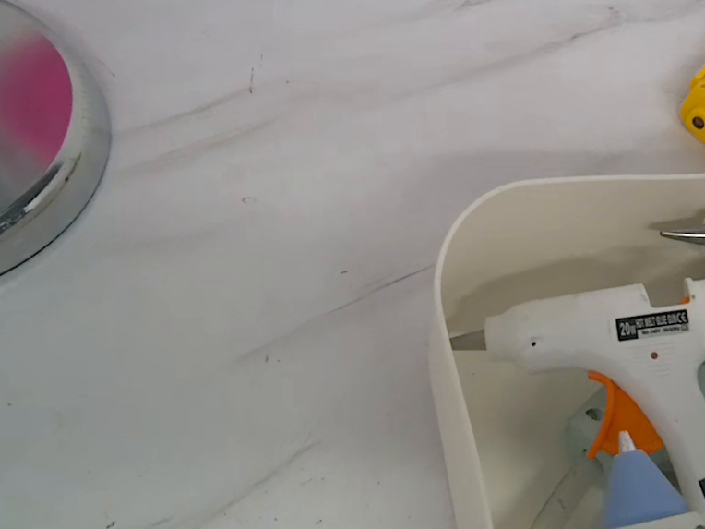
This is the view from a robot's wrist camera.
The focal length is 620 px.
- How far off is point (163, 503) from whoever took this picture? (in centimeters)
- 27 centimeters
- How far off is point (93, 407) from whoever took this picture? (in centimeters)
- 28 centimeters
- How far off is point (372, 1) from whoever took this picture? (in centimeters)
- 38 centimeters
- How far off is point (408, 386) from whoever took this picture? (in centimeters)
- 28 centimeters
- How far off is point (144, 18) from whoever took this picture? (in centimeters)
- 37 centimeters
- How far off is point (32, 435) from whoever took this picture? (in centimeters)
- 28 centimeters
